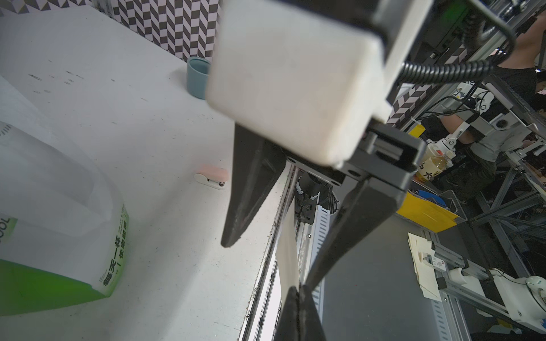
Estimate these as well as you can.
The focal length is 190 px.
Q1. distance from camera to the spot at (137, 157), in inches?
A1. 15.1 inches

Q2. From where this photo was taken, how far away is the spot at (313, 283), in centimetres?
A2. 11.8 centimetres

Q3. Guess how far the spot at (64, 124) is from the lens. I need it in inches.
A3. 14.1 inches

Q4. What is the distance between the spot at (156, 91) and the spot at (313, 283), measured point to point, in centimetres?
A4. 59.5 centimetres

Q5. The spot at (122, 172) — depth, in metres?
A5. 0.356 metres

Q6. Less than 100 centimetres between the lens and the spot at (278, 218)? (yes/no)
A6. Yes

